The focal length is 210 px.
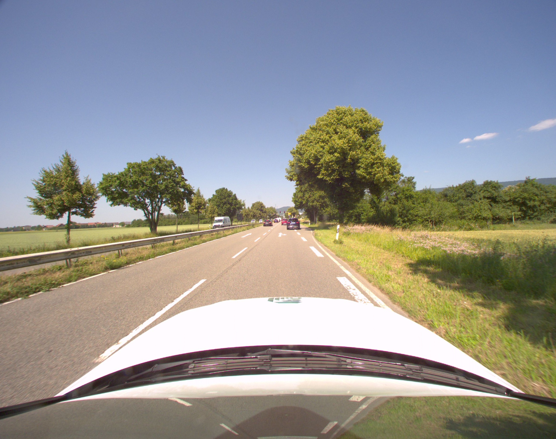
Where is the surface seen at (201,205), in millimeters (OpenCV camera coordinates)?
(-19862, -3073, 51677)

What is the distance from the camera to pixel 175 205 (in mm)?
40078

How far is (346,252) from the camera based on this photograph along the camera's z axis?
885 cm

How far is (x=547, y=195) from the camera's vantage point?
114 ft

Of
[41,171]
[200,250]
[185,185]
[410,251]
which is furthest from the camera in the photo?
[185,185]

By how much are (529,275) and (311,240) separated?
11038mm

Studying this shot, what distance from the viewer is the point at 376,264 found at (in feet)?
21.3

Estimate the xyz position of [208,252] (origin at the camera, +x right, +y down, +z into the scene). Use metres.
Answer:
(-3.55, 1.64, 10.02)

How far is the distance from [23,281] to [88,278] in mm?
1154

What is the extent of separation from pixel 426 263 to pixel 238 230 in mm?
22880

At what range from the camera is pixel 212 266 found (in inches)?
272

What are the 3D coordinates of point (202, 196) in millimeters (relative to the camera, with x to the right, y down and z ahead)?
(-20245, -5581, 52797)

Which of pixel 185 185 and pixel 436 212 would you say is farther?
pixel 185 185

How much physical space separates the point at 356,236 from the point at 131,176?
30.9 metres

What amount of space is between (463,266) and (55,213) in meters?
30.3

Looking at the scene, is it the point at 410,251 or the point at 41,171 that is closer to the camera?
the point at 410,251

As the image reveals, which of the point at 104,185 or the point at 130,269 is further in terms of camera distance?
the point at 104,185

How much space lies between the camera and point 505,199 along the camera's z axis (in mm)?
35144

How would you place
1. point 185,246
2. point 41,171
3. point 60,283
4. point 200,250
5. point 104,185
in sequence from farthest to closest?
point 104,185, point 41,171, point 185,246, point 200,250, point 60,283

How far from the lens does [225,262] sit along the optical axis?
759 centimetres

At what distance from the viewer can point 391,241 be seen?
357 inches

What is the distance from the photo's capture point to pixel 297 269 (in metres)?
6.26

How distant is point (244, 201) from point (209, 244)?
67.0 m
